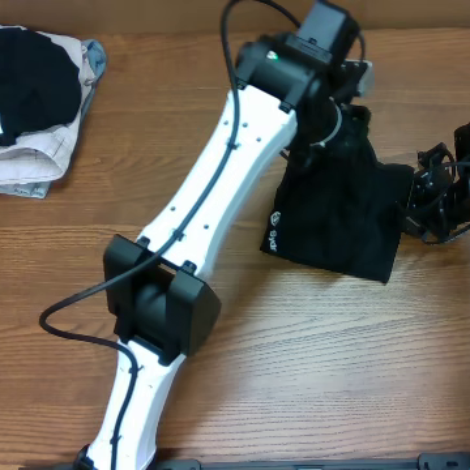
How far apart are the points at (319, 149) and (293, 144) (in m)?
0.04
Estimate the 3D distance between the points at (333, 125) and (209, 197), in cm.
22.5
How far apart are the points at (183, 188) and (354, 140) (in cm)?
25.4
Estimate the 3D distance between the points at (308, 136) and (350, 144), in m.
0.05
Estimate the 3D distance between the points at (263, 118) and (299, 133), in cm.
15.1
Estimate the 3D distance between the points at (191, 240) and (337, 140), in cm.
27.1
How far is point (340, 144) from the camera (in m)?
0.70
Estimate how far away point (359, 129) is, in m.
0.69
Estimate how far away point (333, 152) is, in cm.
70.3
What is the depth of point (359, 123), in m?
0.70
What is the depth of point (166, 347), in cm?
55.4
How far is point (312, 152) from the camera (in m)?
0.72
